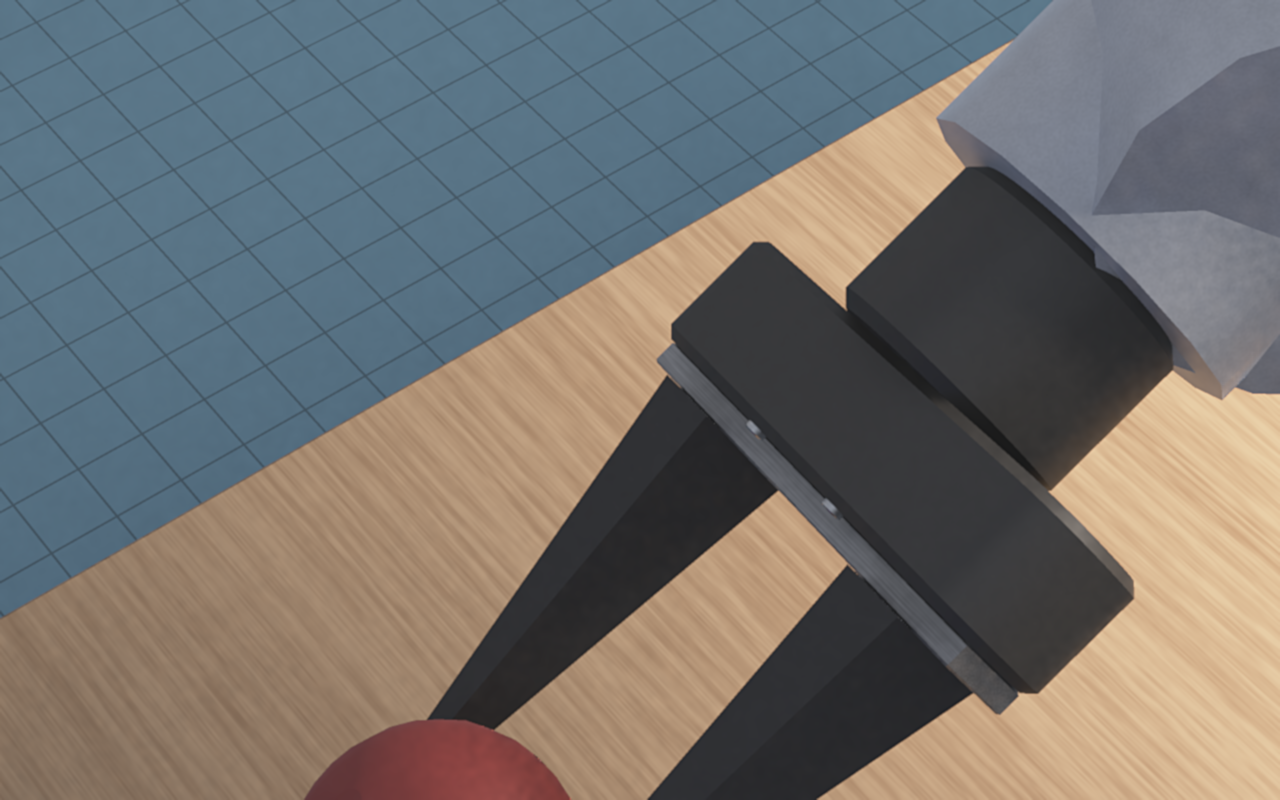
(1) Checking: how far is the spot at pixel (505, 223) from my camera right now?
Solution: The spot at pixel (505, 223) is at a depth of 1.660 m.
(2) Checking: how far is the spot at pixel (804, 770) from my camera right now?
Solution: The spot at pixel (804, 770) is at a depth of 0.518 m.
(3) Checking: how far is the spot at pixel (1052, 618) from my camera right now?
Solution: The spot at pixel (1052, 618) is at a depth of 0.496 m.
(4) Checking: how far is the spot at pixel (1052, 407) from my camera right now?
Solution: The spot at pixel (1052, 407) is at a depth of 0.526 m.
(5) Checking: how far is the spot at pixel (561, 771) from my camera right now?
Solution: The spot at pixel (561, 771) is at a depth of 0.709 m.
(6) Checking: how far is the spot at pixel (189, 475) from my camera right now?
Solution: The spot at pixel (189, 475) is at a depth of 1.532 m.
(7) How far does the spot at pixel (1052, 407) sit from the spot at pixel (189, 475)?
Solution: The actual distance between the spot at pixel (189, 475) and the spot at pixel (1052, 407) is close to 1.062 m.
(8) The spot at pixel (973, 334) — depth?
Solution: The camera is separated from the spot at pixel (973, 334) by 0.522 m.
